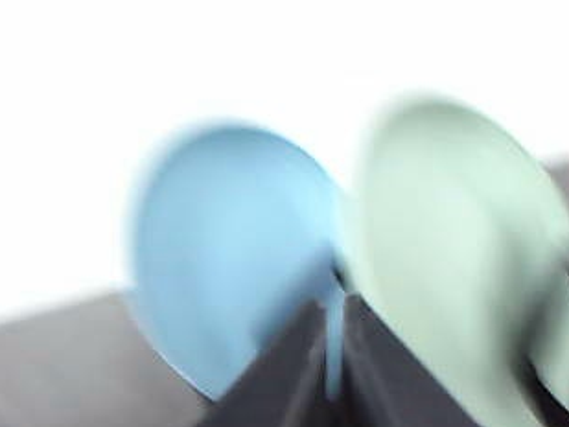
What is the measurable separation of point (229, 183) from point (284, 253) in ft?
0.234

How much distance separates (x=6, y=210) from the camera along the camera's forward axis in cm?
87.2

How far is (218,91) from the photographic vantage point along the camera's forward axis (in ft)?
2.499

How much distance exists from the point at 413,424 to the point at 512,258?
405 millimetres

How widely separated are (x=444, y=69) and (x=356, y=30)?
0.084m

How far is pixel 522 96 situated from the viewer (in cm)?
70.5

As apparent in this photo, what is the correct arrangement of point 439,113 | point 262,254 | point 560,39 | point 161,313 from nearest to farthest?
1. point 439,113
2. point 161,313
3. point 262,254
4. point 560,39

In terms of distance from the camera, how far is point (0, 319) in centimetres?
92.5

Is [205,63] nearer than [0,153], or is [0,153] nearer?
[205,63]

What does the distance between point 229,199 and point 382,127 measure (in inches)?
8.68

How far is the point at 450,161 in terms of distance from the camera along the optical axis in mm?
476

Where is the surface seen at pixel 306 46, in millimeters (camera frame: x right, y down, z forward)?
(19, -147, 724)

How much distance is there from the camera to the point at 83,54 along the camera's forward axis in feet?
2.563

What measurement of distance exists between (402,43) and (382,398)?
63.9 cm

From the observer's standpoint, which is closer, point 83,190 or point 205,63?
point 205,63

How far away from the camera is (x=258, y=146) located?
2.129 ft

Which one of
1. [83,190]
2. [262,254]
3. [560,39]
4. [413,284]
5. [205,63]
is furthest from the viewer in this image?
[83,190]

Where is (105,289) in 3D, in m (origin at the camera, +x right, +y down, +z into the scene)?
(-0.184, 0.078, 0.890)

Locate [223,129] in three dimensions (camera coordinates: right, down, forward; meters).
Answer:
(-0.047, -0.065, 0.647)

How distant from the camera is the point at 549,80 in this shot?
0.693 m

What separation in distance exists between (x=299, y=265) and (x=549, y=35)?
0.287m

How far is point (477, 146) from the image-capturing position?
0.487 metres

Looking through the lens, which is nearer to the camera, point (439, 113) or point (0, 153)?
point (439, 113)
